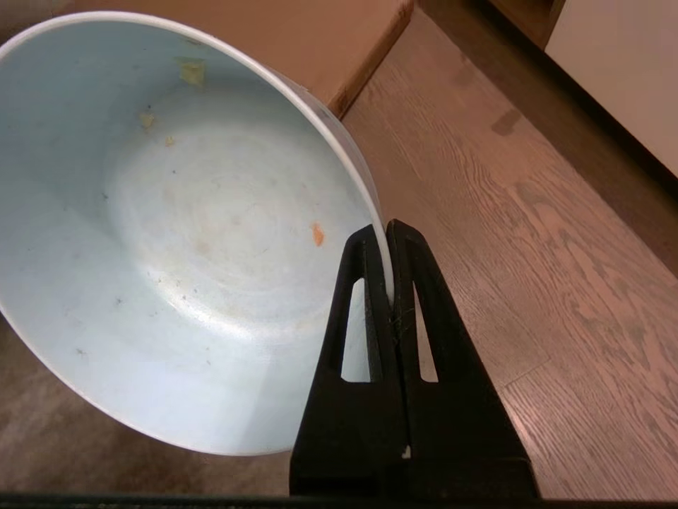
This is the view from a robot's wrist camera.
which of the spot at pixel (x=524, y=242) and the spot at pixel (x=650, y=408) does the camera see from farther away the spot at pixel (x=524, y=242)
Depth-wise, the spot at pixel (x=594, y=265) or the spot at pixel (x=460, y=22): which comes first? the spot at pixel (x=594, y=265)
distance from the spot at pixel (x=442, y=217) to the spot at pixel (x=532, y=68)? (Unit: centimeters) approximately 45.1 centimeters
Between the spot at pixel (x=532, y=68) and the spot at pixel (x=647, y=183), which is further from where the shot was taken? the spot at pixel (x=532, y=68)
